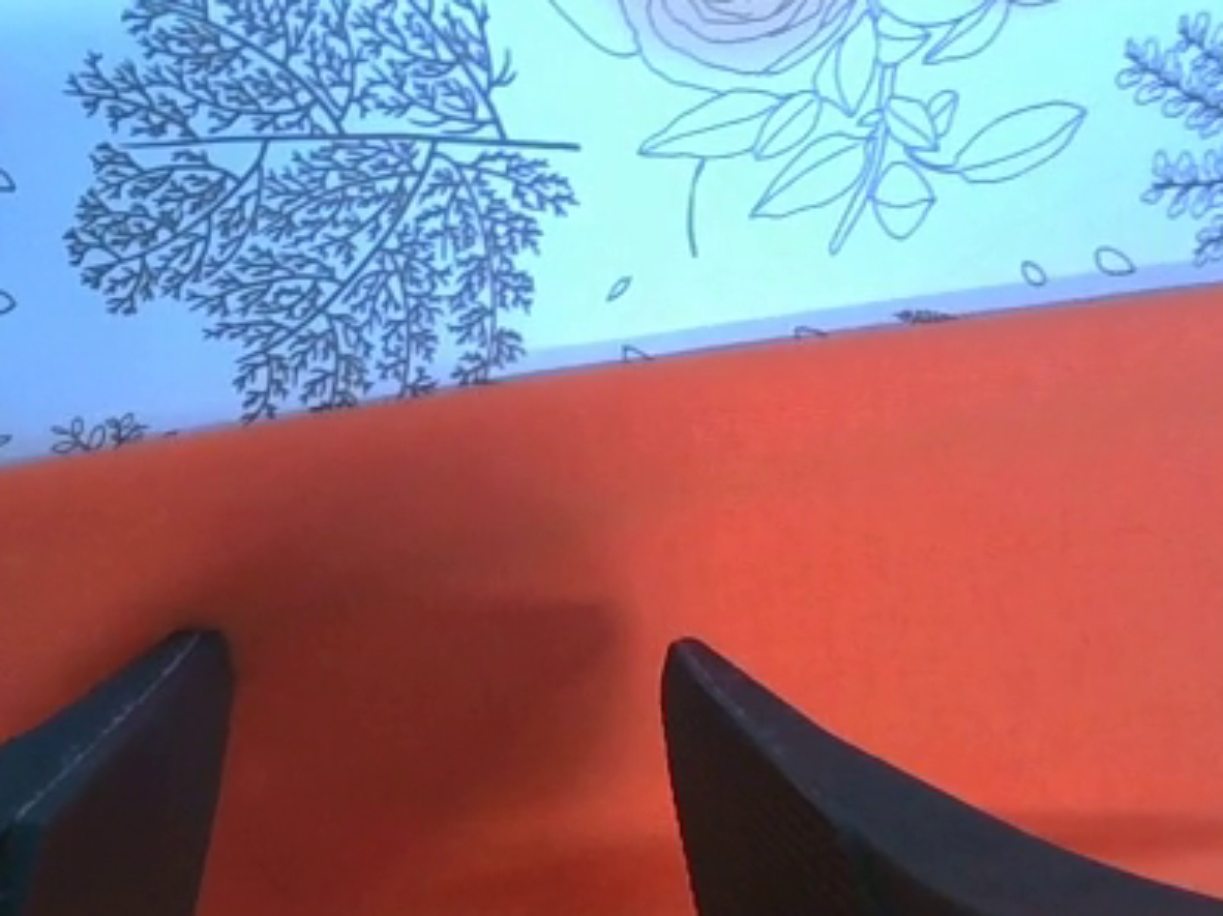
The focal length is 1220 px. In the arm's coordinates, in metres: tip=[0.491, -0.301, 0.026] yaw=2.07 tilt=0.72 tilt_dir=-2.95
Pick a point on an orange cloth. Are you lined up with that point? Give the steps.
Orange cloth: at (1112, 566)
Going straight down, the gripper lands at: (415, 641)
Gap right in the picture: about 0.105 m
Gap up in the picture: about 0.004 m
Picture right, in the arm's axes = (cos(yaw), sin(yaw)) = (cos(2.07), sin(2.07)) = (-0.479, 0.878)
Picture up, in the arm's axes = (-sin(yaw), cos(yaw)) = (-0.878, -0.479)
Move = gap right * picture right + gap up * picture up = 0.105 * (-0.479, 0.878) + 0.004 * (-0.878, -0.479) = (-0.054, 0.090) m
New position = tip + move = (0.491, -0.301) + (-0.054, 0.090) = (0.437, -0.211) m
Distance to move = sqrt((-0.054)^2 + 0.090^2) = 0.105 m
Lined up (within 0.02 m)? 0.105 >= 0.02, so no
